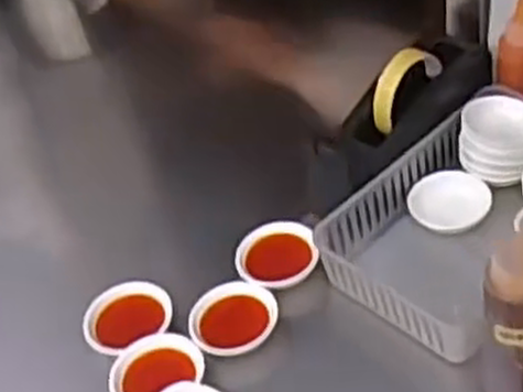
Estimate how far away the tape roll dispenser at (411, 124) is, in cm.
79.7
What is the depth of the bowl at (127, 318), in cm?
73.4
